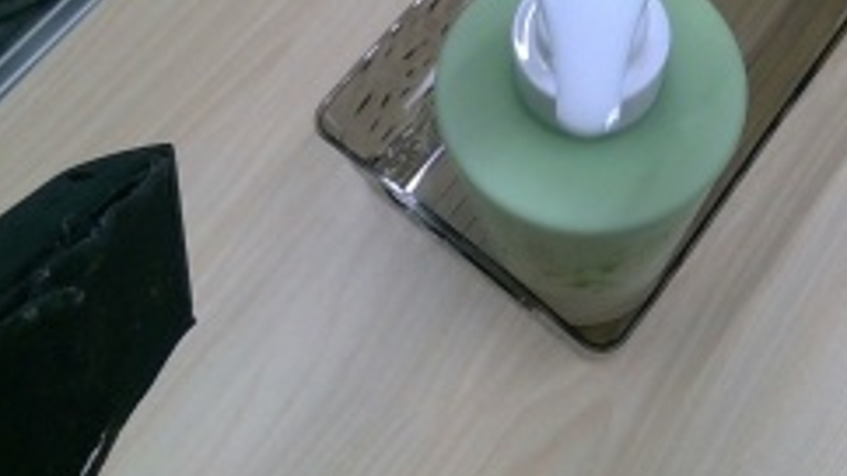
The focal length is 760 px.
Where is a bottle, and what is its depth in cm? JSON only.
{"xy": [593, 89], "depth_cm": 15.0}
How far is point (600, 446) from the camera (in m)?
0.33
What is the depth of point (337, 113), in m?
0.33
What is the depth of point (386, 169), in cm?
38.6
